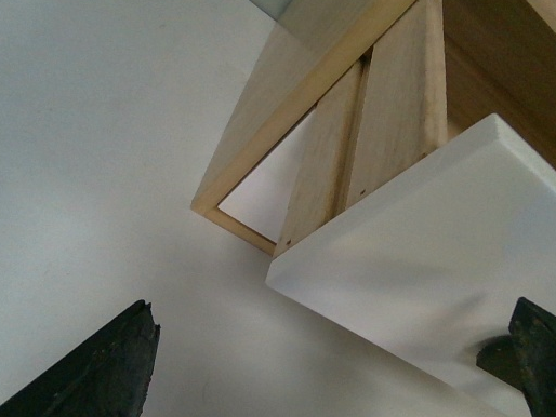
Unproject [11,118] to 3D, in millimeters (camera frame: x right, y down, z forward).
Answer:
(-146, -49, 240)

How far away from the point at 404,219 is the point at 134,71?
267mm

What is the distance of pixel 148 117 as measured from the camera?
11.74 inches

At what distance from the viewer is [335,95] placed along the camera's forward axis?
181 millimetres

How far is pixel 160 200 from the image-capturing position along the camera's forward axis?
0.268 metres

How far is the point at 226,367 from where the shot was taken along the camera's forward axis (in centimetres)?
23.5

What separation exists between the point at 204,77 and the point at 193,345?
0.219 metres

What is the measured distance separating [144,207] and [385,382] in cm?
20.1

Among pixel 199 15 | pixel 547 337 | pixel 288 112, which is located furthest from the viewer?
pixel 199 15

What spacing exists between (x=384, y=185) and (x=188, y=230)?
0.181m

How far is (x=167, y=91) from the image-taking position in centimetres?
32.2

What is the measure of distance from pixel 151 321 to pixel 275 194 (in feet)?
0.512

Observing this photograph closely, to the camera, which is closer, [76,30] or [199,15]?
[76,30]

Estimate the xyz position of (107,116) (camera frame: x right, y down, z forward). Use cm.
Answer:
(-10.8, -5.8, 27.9)

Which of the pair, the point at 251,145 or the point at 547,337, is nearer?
the point at 547,337

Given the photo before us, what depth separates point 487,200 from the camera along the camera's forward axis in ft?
0.309

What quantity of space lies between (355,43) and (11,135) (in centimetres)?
18.6

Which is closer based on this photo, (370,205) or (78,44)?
(370,205)

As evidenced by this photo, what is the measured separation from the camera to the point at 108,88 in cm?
29.1

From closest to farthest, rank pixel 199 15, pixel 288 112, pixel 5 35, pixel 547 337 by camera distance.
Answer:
pixel 547 337 → pixel 288 112 → pixel 5 35 → pixel 199 15

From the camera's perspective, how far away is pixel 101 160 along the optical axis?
259 millimetres

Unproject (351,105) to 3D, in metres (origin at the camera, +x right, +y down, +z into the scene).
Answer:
(0.028, -0.039, 0.164)

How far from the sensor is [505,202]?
94mm
